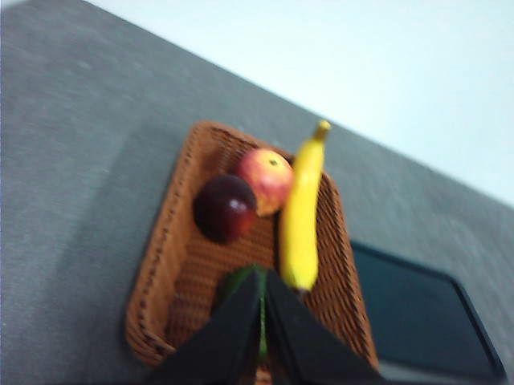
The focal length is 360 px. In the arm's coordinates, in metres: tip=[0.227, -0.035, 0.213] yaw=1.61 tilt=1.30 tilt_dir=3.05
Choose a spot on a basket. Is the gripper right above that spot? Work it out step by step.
Basket: at (165, 273)
Spot straight below the gripper: below the image
Gap right in the image ≈ -0.017 m
Gap up in the image ≈ 0.106 m
Image right, in the arm's axes = (cos(yaw), sin(yaw)) = (cos(1.61), sin(1.61)) = (-0.039, 0.999)
Image up, in the arm's axes = (-sin(yaw), cos(yaw)) = (-0.999, -0.039)
Move = gap right * image right + gap up * image up = -0.017 * (-0.039, 0.999) + 0.106 * (-0.999, -0.039) = (-0.105, -0.021) m
Goal = tip + move = (0.227, -0.035) + (-0.105, -0.021) = (0.122, -0.056) m
Length of the move = sqrt((-0.105)^2 + (-0.021)^2) = 0.107 m
Lined up (within 0.02 m)? 0.107 >= 0.02, so no
